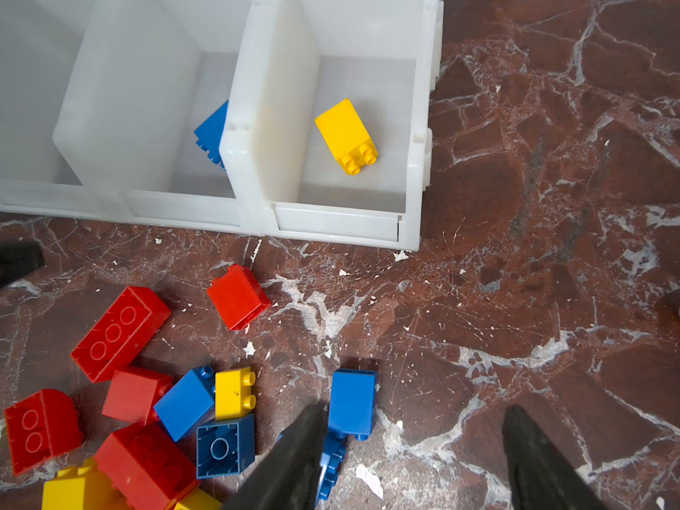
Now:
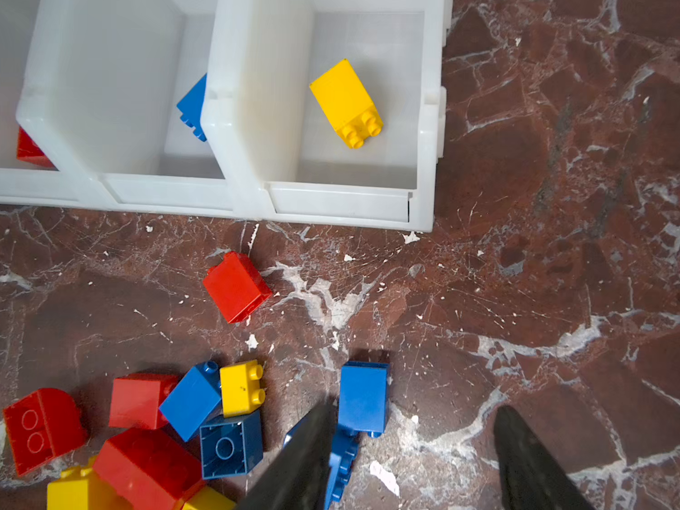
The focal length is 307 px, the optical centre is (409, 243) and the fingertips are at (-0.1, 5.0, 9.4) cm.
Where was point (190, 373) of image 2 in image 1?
[186, 376]
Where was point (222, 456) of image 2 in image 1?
[217, 456]
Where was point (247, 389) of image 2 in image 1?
[239, 394]
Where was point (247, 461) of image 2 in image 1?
[240, 462]
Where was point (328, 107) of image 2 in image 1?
[330, 139]
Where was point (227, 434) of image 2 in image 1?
[222, 435]
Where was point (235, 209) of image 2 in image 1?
[242, 225]
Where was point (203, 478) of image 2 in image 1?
[197, 477]
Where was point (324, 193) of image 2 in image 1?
[324, 214]
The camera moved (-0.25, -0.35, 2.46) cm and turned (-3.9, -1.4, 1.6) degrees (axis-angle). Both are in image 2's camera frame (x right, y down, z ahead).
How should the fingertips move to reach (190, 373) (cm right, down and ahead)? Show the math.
In image 1: (186, 376)
Lens distortion: small
Without the rotation = (186, 376) rotated by (3.9, 1.4, -1.6) degrees = (206, 356)
Disparity in y = 356 - 373 = -17 px
Pixels from centre = 356 - 243 = 113 px
Depth = (focal length · move down - pixels from centre · move ahead) / disparity = (307 · (-0.35) - 113 · 2.46) / (-17) = (-107.45 - 277.98) / (-17) = -385.43 / (-17) = 22.7 cm
Right of the camera ≈ -16.3 cm
Down from the camera ≈ 8.9 cm
Offset = (right, down, depth) - fingertips = (-16.3, 8.9, 22.7) - (-0.1, 5.0, 9.4) = (-16.2, 3.9, 13.3) cm
Between the fingers? no
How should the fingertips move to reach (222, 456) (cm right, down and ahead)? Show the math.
In image 1: (217, 456)
Lens distortion: small
Without the rotation = (217, 456) rotated by (3.9, 1.4, -1.6) degrees = (241, 428)
Disparity in y = 428 - 456 = -28 px
Pixels from centre = 428 - 243 = 185 px
Depth = (focal length · move down - pixels from centre · move ahead) / disparity = (307 · (-0.35) - 185 · 2.46) / (-28) = (-107.45 - 455.1) / (-28) = -562.55 / (-28) = 20.1 cm
Right of the camera ≈ -12.3 cm
Down from the camera ≈ 13.1 cm
Offset = (right, down, depth) - fingertips = (-12.3, 13.1, 20.1) - (-0.1, 5.0, 9.4) = (-12.2, 8.1, 10.7) cm
Between the fingers? no
